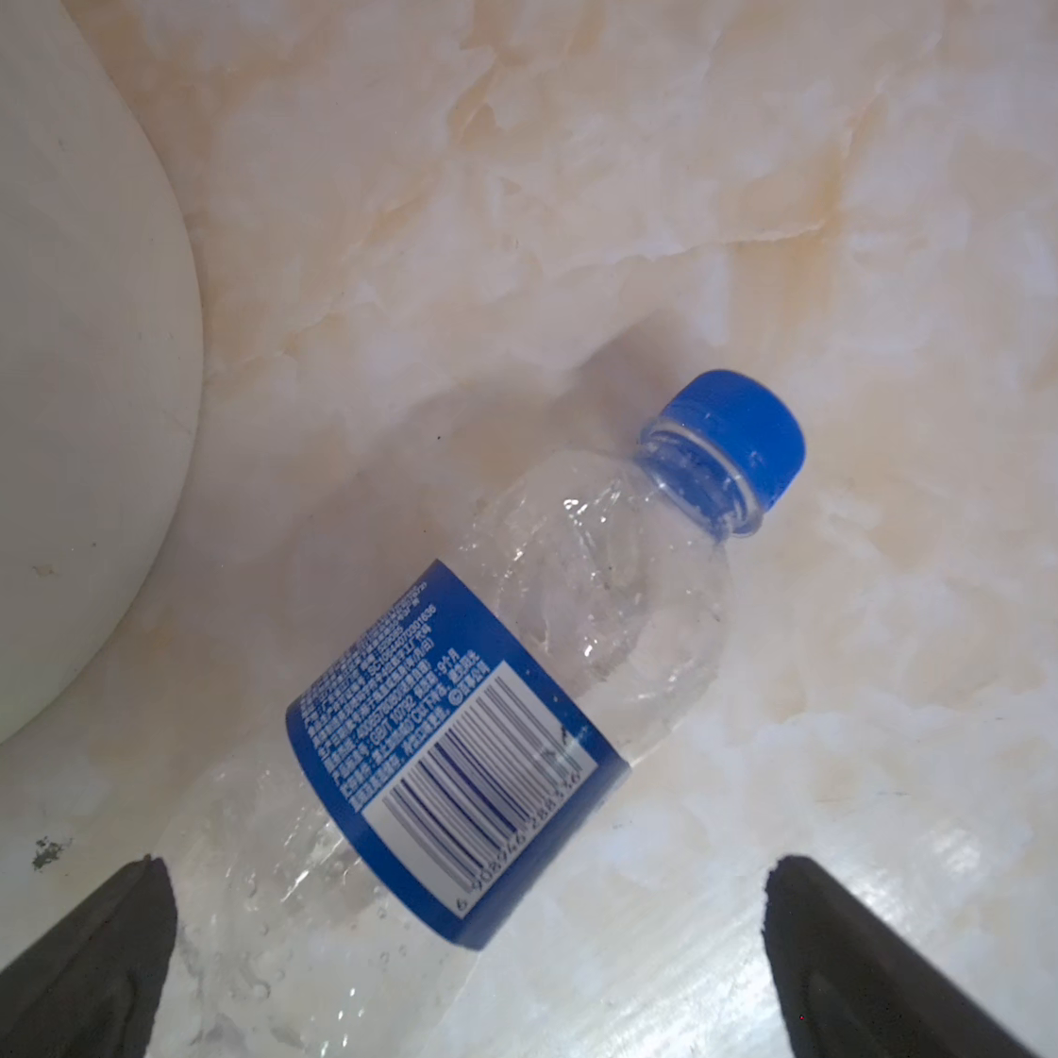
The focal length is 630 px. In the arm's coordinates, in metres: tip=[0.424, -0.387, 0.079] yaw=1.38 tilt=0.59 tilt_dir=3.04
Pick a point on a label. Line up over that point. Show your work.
Label: pixel (461, 768)
Where the gripper would land: (459, 877)
Gap right in the image ≈ 0.001 m
Gap up in the image ≈ 0.016 m
Image right, in the arm's axes = (cos(yaw), sin(yaw)) = (cos(1.38), sin(1.38)) = (0.190, 0.982)
Image up, in the arm's axes = (-sin(yaw), cos(yaw)) = (-0.982, 0.190)
Move = gap right × image right + gap up × image up = 0.001 × (0.190, 0.982) + 0.016 × (-0.982, 0.190) = (-0.016, 0.004) m
Target = tip + move = (0.424, -0.387) + (-0.016, 0.004) = (0.408, -0.383) m
Distance to move = √((-0.016)² + 0.004²) = 0.016 m
Lined up already (within 0.02 m)? 0.016 < 0.02, so yes
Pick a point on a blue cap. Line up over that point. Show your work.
Blue cap: pixel (725, 430)
Where the gripper would land: (459, 877)
Gap right in the image ≈ 0.054 m
Gap up in the image ≈ 0.075 m
Image right, in the arm's axes = (cos(yaw), sin(yaw)) = (cos(1.38), sin(1.38)) = (0.190, 0.982)
Image up, in the arm's axes = (-sin(yaw), cos(yaw)) = (-0.982, 0.190)
Move = gap right × image right + gap up × image up = 0.054 × (0.190, 0.982) + 0.075 × (-0.982, 0.190) = (-0.063, 0.067) m
Target = tip + move = (0.424, -0.387) + (-0.063, 0.067) = (0.361, -0.320) m
Distance to move = √((-0.063)² + 0.067²) = 0.092 m
Lined up already (within 0.02 m)? 0.092 ≥ 0.02, so no
